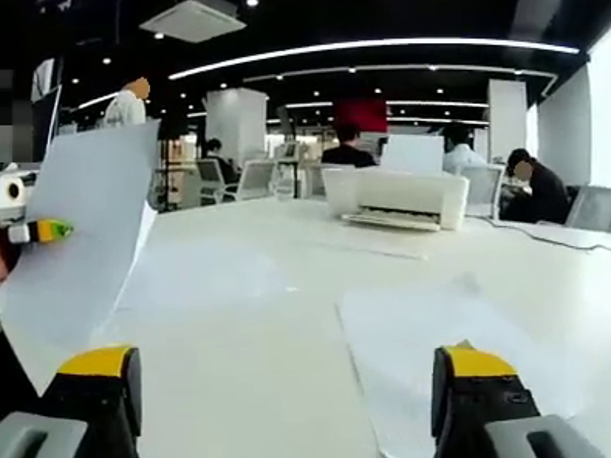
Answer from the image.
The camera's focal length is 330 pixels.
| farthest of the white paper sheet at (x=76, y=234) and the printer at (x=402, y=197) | printer |
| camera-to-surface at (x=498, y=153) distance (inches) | 178.8 |
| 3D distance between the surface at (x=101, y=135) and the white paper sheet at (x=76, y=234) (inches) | 5.6 |
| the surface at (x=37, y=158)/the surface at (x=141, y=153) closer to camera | surface at (x=141, y=153) |
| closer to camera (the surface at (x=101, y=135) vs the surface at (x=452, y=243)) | surface at (x=101, y=135) |
